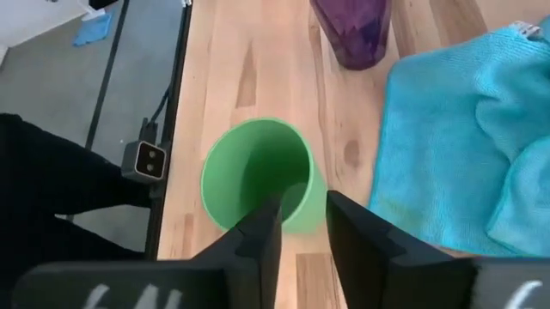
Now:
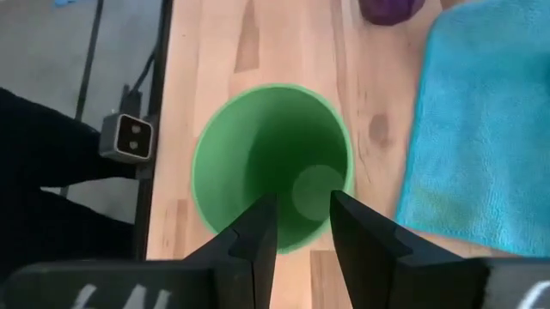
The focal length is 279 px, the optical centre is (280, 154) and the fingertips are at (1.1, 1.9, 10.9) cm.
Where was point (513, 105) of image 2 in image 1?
[452, 132]
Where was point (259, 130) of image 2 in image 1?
[253, 153]
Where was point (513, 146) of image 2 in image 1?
[453, 164]
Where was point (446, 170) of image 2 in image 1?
[404, 184]
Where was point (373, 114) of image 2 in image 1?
[347, 140]
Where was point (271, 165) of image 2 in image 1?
[263, 180]
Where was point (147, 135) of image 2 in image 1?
[161, 159]
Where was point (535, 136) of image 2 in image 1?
[469, 156]
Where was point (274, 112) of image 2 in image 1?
[265, 139]
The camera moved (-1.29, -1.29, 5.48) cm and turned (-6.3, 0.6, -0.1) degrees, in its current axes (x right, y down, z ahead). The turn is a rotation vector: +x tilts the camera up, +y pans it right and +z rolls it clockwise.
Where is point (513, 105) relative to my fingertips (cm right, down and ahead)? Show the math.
Same point in image 1: (452, 132)
Lens distortion: small
Corrected for the turn = (452, 132) rotated by (6.3, -0.6, 0.1) degrees = (451, 101)
Shift in x = 451 - 513 = -62 px
Pixels from centre = 451 - 280 = 171 px
Depth = (focal length * move right - pixels from centre * move ahead) / shift = (279 * (-1.29) - 171 * 5.48) / (-62) = (-359.91 - 937.08) / (-62) = -1296.99 / (-62) = 20.9 cm
Right of the camera ≈ 17.7 cm
Down from the camera ≈ -3.8 cm
Offset = (right, down, depth) - fingertips = (17.7, -3.8, 20.9) - (1.1, 1.9, 10.9) = (16.6, -5.7, 10.0) cm
Is that point where the fingertips would close? no
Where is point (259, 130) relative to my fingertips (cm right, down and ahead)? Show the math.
Same point in image 1: (253, 153)
Lens distortion: small
Corrected for the turn = (253, 153) rotated by (6.3, -0.6, 0.1) degrees = (250, 122)
Shift in x = 250 - 259 = -9 px, too small to triangulate
Depth by eye ≈ 18.2 cm
Right of the camera = (x - centre x) * depth / focal length = (259 - 280) * 18.2 / 279 = -1.4 cm
Down from the camera = (y - centre y) * depth / focal length = (130 - 154) * 18.2 / 279 = -1.6 cm
Offset = (right, down, depth) - fingertips = (-1.4, -1.6, 18.2) - (1.1, 1.9, 10.9) = (-2.5, -3.5, 7.3) cm
Is that point where the fingertips would close? no
